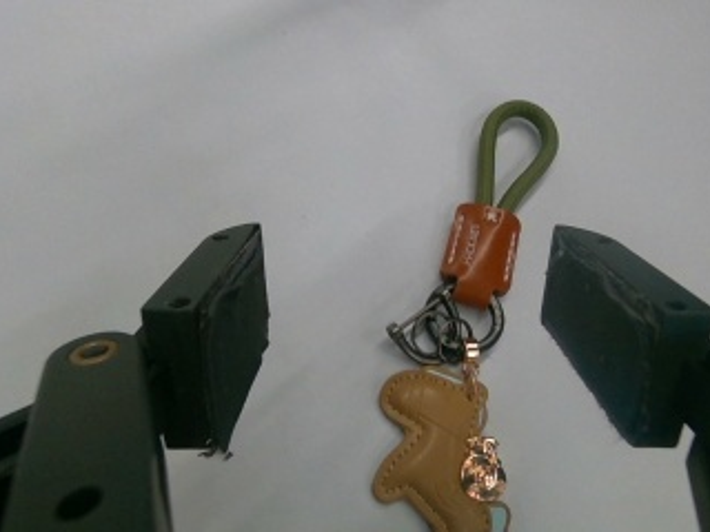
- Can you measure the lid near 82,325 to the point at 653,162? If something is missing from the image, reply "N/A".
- N/A
- I need to know which of the point at 362,495 and the point at 475,311 is farther from the camera.
- the point at 475,311
- How far away from the viewer does the point at 693,395 sit?
- roughly 71 millimeters
